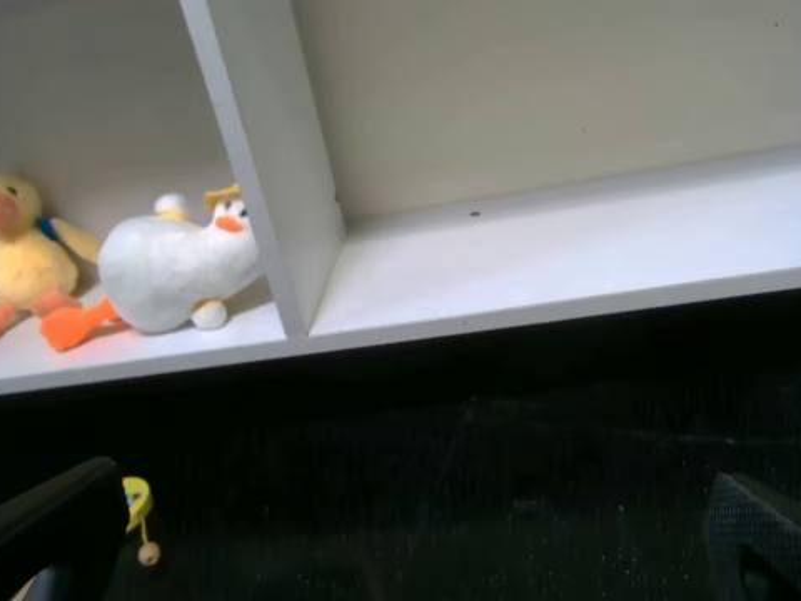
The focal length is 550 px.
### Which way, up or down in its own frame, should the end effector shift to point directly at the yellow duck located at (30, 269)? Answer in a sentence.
In the tool frame, the vertical direction toward the yellow duck located at (30, 269) is down.

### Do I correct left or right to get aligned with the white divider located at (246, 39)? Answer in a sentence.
In the photo, the white divider located at (246, 39) is found to the left of the gripper.

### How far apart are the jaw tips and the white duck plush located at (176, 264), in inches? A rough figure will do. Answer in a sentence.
The Euclidean distance from the gripper fingertips to the white duck plush located at (176, 264) is 11 in.

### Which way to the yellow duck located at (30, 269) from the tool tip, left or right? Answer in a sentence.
To reach the yellow duck located at (30, 269), the hand has to go left.

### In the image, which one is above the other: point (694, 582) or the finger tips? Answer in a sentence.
The finger tips appear above point (694, 582) in the image.

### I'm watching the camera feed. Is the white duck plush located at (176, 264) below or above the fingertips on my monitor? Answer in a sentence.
In the photo, the white duck plush located at (176, 264) is above the fingertips.

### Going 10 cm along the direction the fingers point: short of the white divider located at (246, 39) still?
yes

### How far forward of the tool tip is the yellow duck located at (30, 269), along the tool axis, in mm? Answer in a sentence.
Counting only the direction the gripper points, the yellow duck located at (30, 269) is ahead of the jaw tips by 318 mm.

